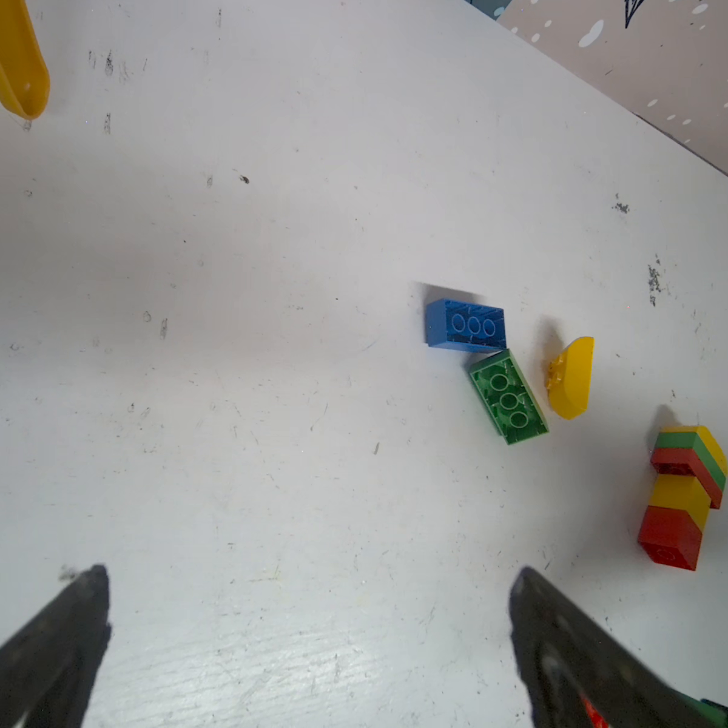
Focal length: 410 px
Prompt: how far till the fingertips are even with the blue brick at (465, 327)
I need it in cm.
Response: I'd say 22.1cm.

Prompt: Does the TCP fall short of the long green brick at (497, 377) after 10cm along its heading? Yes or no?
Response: yes

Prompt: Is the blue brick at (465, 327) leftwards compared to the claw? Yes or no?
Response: no

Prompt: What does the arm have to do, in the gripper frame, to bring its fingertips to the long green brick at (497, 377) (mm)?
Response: Go 150mm to the right, 71mm down and 217mm forward.

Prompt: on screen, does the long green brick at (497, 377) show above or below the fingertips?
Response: In the photo, the long green brick at (497, 377) is above the fingertips.

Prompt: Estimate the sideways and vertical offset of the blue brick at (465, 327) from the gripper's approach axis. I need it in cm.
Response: To center the blue brick at (465, 327) on the tool axis, the gripper moves 11.9cm to the right and 3.3cm down.

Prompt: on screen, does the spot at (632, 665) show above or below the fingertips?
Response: The spot at (632, 665) appears below the fingertips in the picture.

